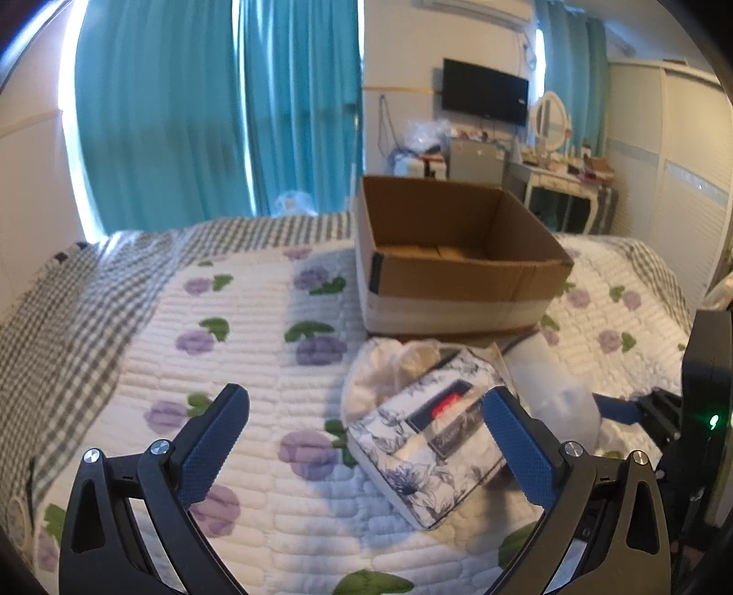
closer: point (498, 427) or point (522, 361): Point (498, 427).
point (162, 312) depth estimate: 294 mm.
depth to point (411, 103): 1625 mm.
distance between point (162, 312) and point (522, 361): 400 mm.
